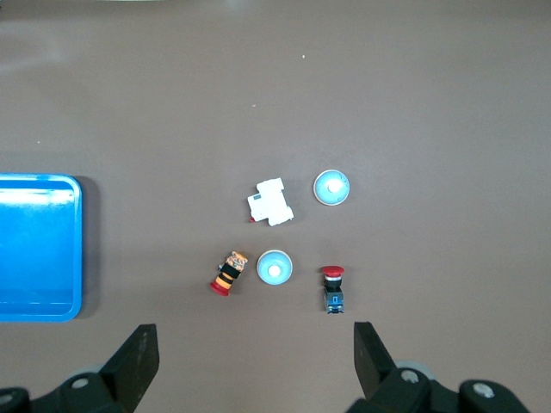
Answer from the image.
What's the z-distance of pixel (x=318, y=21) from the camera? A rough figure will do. about 61 centimetres
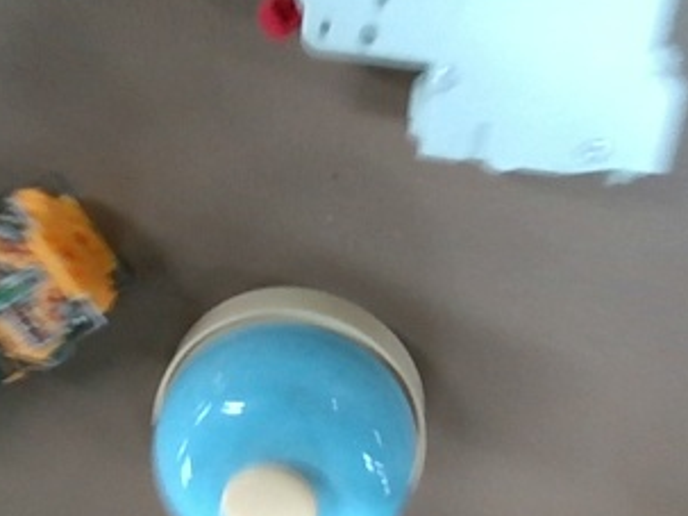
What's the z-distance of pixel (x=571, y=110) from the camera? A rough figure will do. about 15 centimetres
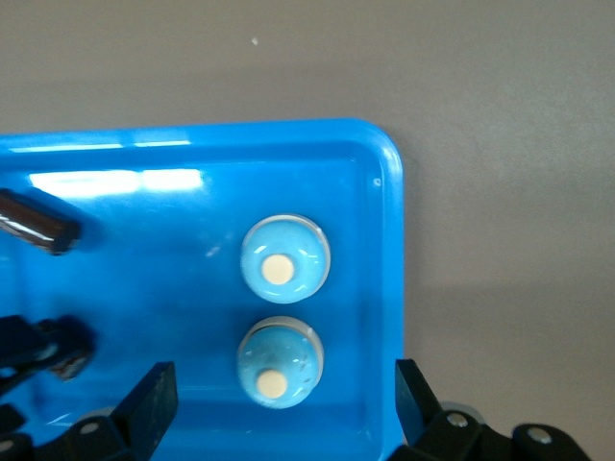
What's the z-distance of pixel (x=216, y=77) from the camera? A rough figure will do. about 27 centimetres
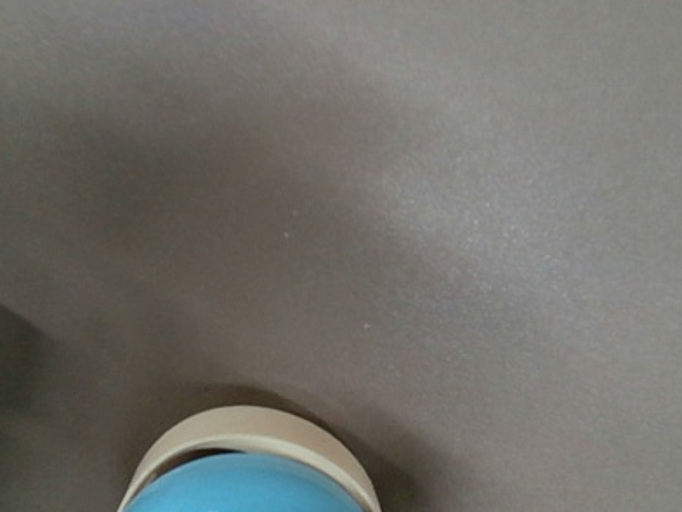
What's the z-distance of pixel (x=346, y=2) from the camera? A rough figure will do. about 14 centimetres
